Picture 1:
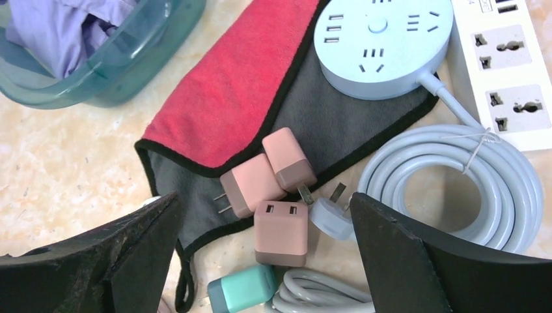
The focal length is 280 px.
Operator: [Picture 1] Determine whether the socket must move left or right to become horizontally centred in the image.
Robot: Left
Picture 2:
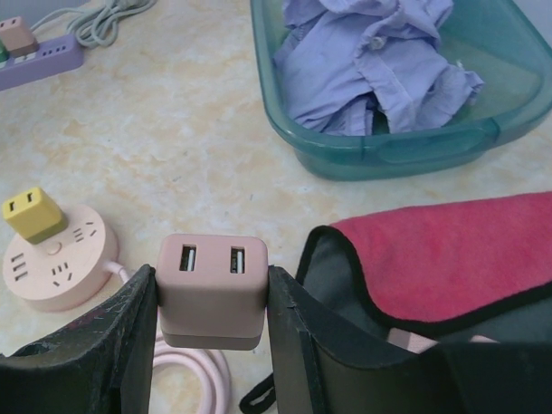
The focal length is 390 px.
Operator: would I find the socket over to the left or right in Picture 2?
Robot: Left
